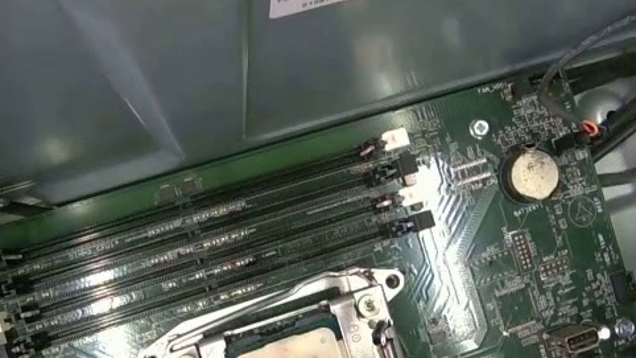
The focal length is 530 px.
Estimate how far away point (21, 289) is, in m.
0.18
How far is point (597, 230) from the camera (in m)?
0.21
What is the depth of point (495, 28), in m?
0.14
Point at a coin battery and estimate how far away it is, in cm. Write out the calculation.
Position in the image: (528, 172)
Endpoints: (498, 173), (560, 173)
Span in pixels = 560 - 498 = 62 px
Physical span ≈ 2.4 cm
Depth = focal length * physical span / span in pixels = 530 * 2.4 / 62 = 20.5 cm
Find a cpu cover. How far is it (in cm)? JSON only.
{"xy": [378, 341], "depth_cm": 19.4}
